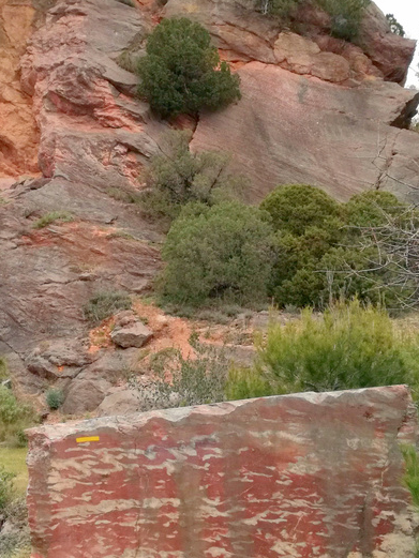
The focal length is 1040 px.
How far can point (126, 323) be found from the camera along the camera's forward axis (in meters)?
16.0

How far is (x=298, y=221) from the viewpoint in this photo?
59.8ft

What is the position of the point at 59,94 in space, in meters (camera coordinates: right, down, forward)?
(-3.03, -3.73, 20.72)

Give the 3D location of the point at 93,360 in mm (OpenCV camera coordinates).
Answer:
(-1740, 1221, 15555)

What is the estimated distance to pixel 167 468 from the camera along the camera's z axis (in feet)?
18.3

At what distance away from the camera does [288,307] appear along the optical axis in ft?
54.7

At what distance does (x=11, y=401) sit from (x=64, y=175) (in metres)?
6.11

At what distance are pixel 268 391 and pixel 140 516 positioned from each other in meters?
2.41

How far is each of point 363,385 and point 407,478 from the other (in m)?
2.43

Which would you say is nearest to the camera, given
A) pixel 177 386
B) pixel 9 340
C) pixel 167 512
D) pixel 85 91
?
pixel 167 512

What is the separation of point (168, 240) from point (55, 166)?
11.0ft

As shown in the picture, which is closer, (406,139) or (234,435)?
(234,435)

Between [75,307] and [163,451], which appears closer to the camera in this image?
[163,451]

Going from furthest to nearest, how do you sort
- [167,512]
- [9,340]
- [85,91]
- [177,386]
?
[85,91]
[9,340]
[177,386]
[167,512]

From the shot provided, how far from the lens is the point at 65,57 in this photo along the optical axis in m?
21.2

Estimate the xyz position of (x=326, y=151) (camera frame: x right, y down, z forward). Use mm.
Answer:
(2440, -2676, 21813)

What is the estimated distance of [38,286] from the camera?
1701 cm

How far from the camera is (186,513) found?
556 cm

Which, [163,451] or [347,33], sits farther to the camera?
[347,33]

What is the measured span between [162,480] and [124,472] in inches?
8.1

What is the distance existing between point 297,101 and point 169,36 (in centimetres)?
321

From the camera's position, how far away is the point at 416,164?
70.7ft

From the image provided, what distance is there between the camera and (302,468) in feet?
18.3
